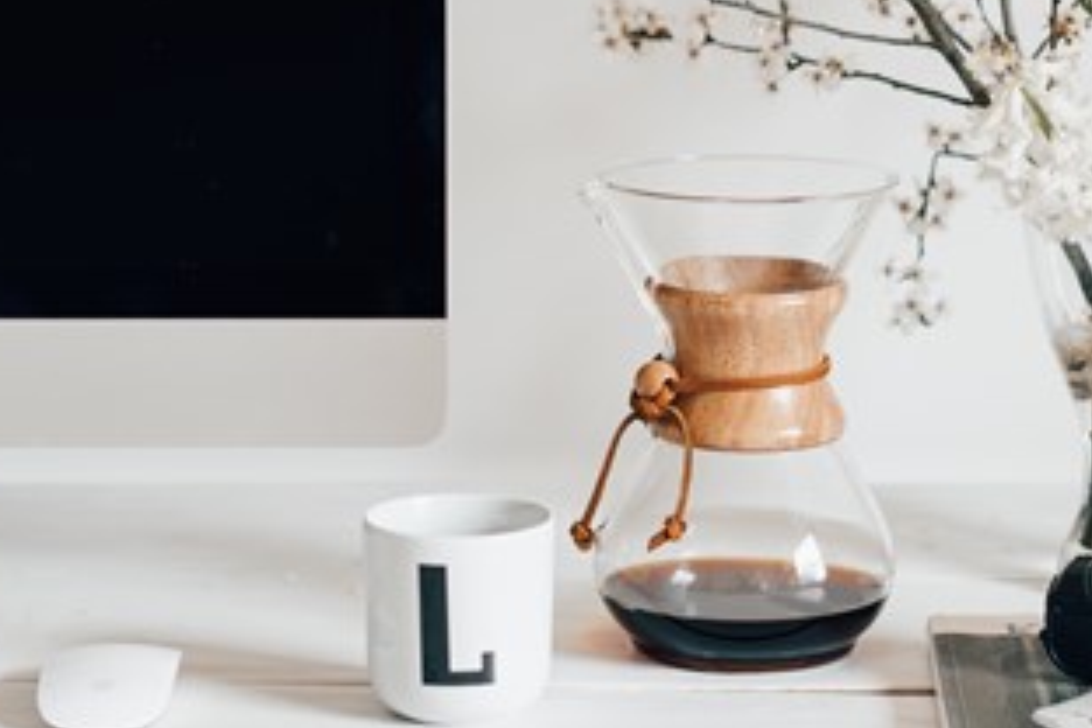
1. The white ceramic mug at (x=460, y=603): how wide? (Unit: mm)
75 millimetres.
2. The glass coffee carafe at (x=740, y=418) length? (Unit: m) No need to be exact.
0.22 metres.
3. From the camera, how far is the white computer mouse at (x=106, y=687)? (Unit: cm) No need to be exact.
173 centimetres.
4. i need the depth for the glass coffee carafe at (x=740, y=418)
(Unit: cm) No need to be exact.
181 centimetres.
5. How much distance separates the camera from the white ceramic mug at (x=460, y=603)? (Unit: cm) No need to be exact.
172 centimetres.
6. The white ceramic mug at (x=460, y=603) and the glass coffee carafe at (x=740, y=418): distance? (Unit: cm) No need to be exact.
16 centimetres.
